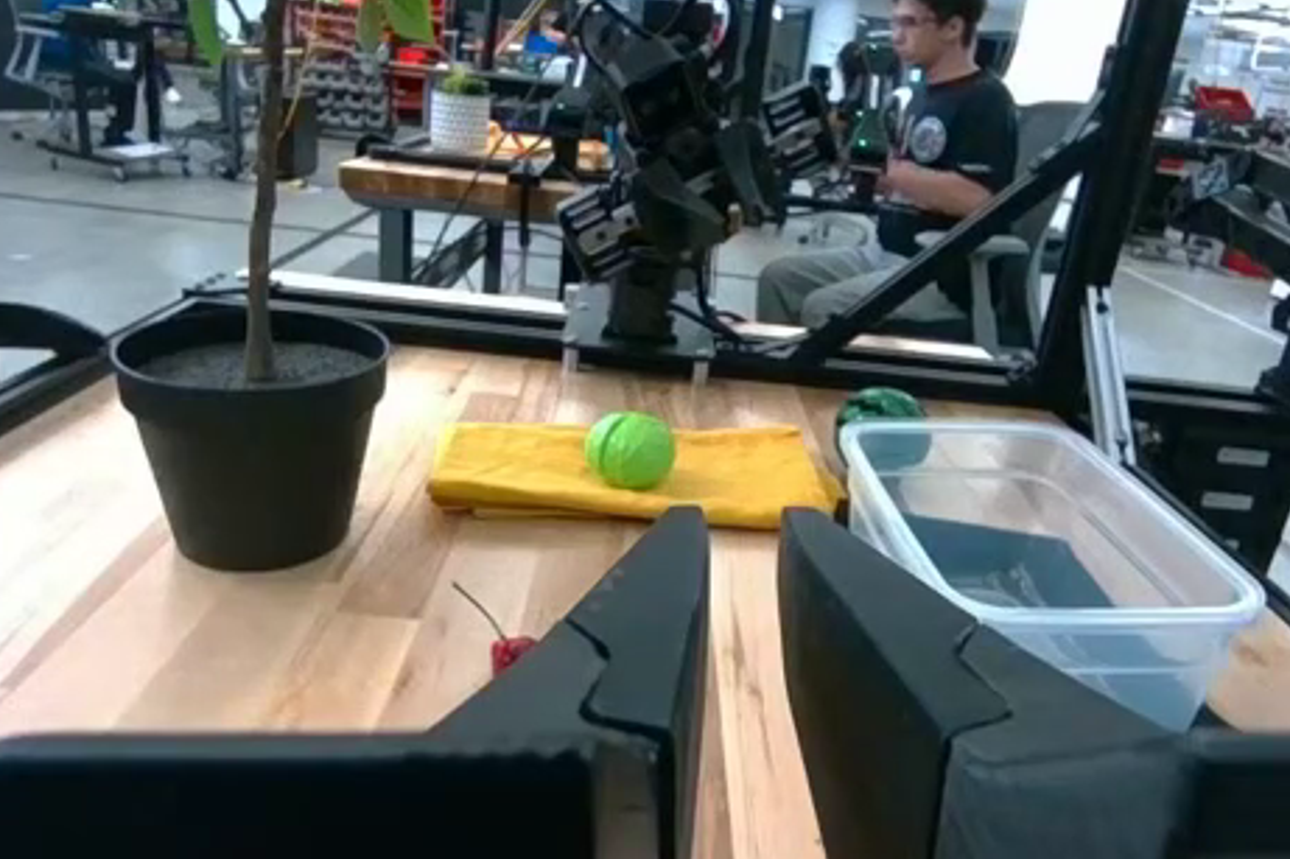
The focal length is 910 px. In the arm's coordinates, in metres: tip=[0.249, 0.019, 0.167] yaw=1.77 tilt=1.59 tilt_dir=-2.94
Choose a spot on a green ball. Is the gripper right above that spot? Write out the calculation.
Green ball: pixel (628, 446)
Spot straight below the gripper: below the image
Offset right in the image ≈ -0.025 m
Offset up in the image ≈ 0.397 m
Image right, in the arm's axes = (cos(yaw), sin(yaw)) = (cos(1.77), sin(1.77)) = (-0.198, 0.980)
Image up, in the arm's axes = (-sin(yaw), cos(yaw)) = (-0.980, -0.198)
Move = offset right × image right + offset up × image up = -0.025 × (-0.198, 0.980) + 0.397 × (-0.980, -0.198) = (-0.384, -0.103) m
Goal = tip + move = (0.249, 0.019) + (-0.384, -0.103) = (-0.135, -0.084) m
Distance to move = √((-0.384)² + (-0.103)²) = 0.398 m
Lined up (within 0.02 m)? 0.398 ≥ 0.02, so no
